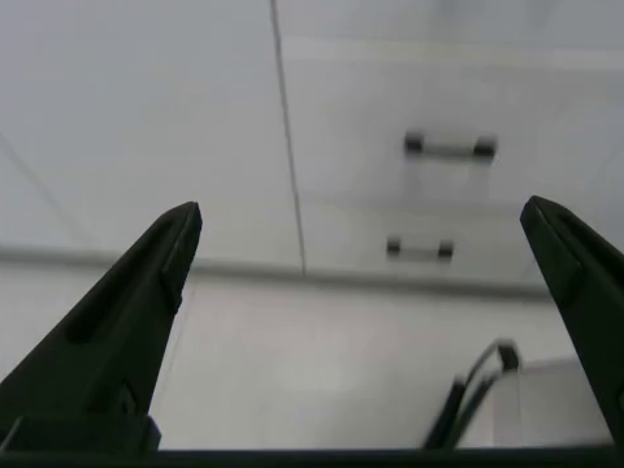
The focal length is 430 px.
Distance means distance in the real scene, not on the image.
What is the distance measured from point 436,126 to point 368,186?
0.391ft

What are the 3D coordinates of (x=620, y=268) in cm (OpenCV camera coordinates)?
(7.0, 0.8, 9.3)

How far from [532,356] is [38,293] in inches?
36.45

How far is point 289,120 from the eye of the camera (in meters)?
0.478

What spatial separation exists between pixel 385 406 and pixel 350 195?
1.191 feet

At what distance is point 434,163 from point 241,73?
0.781 feet

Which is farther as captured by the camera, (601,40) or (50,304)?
(50,304)

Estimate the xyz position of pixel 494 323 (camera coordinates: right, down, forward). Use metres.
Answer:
(0.332, 0.161, 0.759)

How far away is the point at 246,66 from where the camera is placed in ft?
1.424

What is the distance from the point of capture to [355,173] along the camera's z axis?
0.528 metres

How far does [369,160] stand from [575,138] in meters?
0.223

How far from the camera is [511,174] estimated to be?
1.625ft

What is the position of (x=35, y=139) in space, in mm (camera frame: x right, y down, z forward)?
(-356, -122, 570)

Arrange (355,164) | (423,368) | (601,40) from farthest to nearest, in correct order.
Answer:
(423,368), (355,164), (601,40)

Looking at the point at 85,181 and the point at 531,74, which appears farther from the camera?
the point at 85,181

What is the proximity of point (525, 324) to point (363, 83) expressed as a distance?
56.8 centimetres

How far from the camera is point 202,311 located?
80.1 centimetres

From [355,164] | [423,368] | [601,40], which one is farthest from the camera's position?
[423,368]

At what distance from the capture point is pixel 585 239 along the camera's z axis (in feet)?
0.341

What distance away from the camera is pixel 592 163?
0.467 m

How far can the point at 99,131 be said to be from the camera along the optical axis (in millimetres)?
538

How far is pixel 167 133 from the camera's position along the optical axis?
1.711 feet

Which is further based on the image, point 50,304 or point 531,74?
point 50,304
